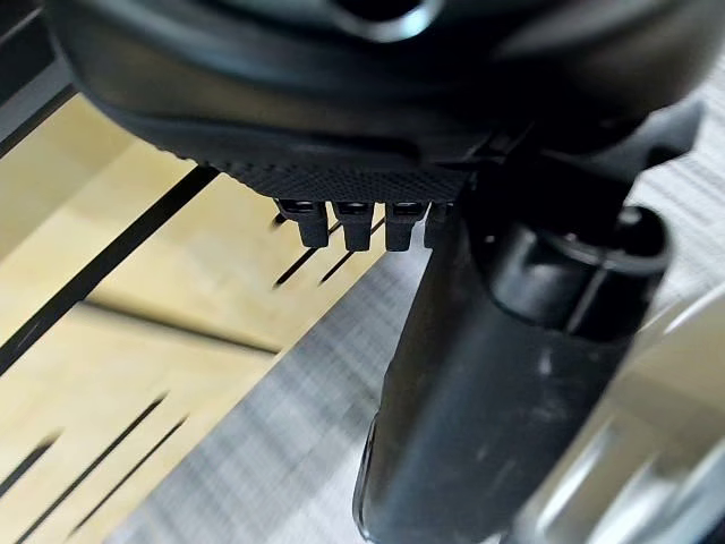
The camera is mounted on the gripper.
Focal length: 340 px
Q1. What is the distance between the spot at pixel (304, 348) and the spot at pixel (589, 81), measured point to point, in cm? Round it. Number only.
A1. 66

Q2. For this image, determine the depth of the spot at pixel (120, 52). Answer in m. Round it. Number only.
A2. 0.04

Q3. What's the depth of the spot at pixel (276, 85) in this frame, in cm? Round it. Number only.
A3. 5

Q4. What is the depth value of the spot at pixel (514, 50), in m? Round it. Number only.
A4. 0.04

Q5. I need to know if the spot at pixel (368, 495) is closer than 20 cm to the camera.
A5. Yep.

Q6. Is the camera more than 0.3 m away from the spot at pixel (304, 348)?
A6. Yep.

